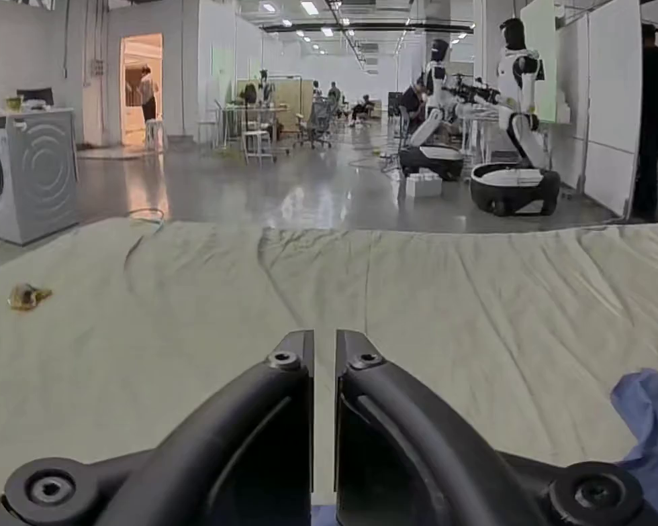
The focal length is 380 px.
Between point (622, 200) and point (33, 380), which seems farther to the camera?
point (622, 200)

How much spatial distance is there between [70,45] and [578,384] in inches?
326.47

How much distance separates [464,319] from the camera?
0.66m

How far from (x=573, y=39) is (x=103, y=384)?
4.38m

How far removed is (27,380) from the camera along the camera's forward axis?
439 millimetres

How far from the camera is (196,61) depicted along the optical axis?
19.574ft

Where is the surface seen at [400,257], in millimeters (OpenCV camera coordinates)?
(173, -11, 924)

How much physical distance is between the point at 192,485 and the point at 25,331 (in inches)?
27.89

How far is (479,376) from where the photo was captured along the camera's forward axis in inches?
20.18

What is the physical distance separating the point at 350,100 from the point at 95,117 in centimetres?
507.5

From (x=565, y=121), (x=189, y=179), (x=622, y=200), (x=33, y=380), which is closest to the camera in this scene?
(x=33, y=380)

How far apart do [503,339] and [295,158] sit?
514.9cm

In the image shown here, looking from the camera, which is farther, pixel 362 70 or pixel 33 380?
pixel 362 70

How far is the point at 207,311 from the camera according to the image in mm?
676

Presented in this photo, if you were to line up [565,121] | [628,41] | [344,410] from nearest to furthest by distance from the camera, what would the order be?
1. [344,410]
2. [628,41]
3. [565,121]

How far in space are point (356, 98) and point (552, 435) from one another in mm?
7238

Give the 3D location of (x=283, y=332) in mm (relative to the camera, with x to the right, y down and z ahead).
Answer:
(-73, 116, 629)

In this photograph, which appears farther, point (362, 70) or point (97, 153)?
point (362, 70)

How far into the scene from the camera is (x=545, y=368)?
1.669 ft

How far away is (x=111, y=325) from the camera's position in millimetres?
607

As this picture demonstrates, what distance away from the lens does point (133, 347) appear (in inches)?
21.98

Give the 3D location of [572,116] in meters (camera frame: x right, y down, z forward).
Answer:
(2.540, -1.365, 3.222)

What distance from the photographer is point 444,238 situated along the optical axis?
1035 millimetres
